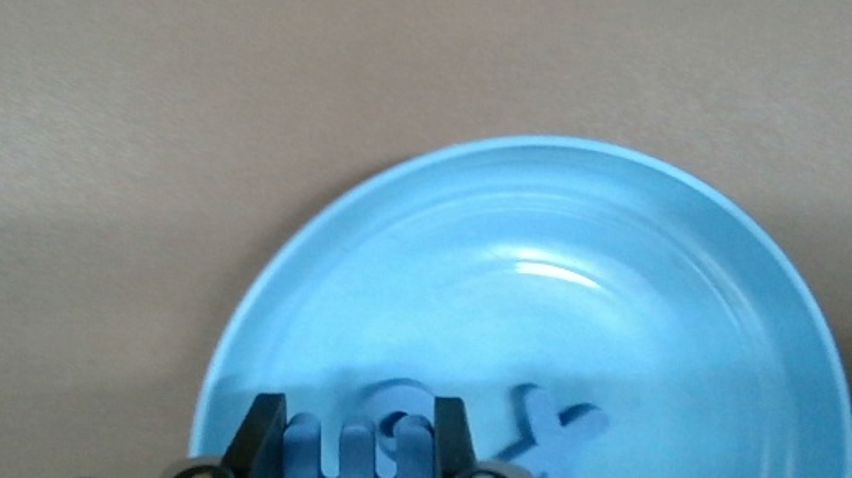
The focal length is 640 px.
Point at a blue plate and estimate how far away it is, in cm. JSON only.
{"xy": [569, 267], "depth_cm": 20.5}
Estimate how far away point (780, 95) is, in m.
0.216
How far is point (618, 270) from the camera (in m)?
0.205
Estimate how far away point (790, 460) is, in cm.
20.1
